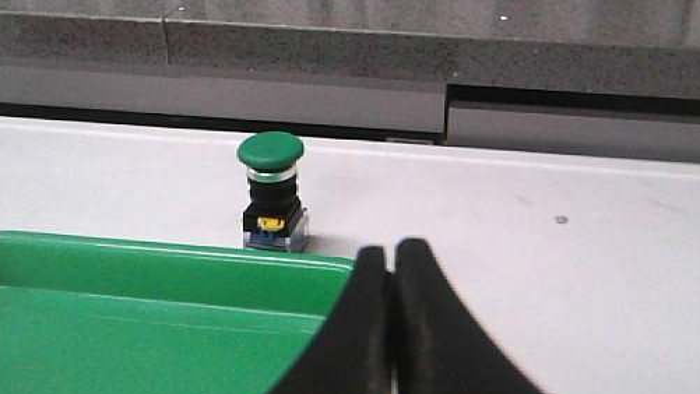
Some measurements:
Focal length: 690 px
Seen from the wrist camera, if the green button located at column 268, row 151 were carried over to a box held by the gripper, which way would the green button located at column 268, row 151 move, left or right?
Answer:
right
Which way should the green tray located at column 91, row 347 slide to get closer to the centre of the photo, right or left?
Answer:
right
